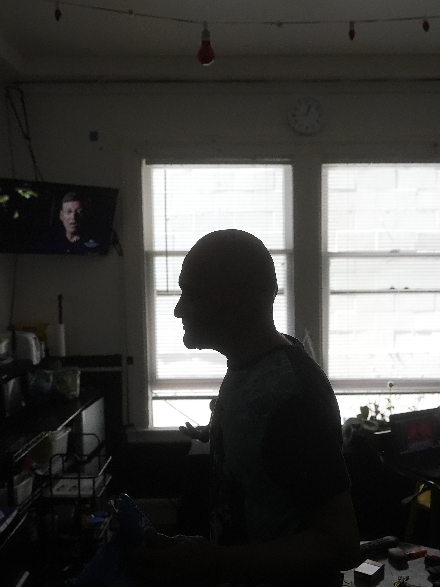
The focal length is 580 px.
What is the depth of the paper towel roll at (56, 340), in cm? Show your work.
Edge pixels: (55, 323), (56, 356)
True size across the view ≈ 21.4 cm
Size in pixels = √((56 − 55)² + (356 − 323)²) = 33 px
Distance = focal length × true size / size in pixels = 580 × 21.4 / 33 = 376.1 cm
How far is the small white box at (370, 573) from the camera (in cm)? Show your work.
Edge pixels: (353, 573), (384, 573)
True size across the view ≈ 10.5 cm
Size in pixels = 384 − 353 = 31 px
Distance = focal length × true size / size in pixels = 580 × 10.5 / 31 = 196.5 cm
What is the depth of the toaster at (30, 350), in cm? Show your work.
Edge pixels: (32, 332), (32, 364)
True size across the view ≈ 18.2 cm
Size in pixels = 364 − 332 = 32 px
Distance = focal length × true size / size in pixels = 580 × 18.2 / 32 = 329.9 cm
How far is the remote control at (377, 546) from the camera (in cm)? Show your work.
Edge pixels: (360, 550), (399, 541)
True size across the view ≈ 15.2 cm
Size in pixels = √((399 − 360)² + (550 − 541)²) = 40 px
Distance = focal length × true size / size in pixels = 580 × 15.2 / 40 = 220.4 cm
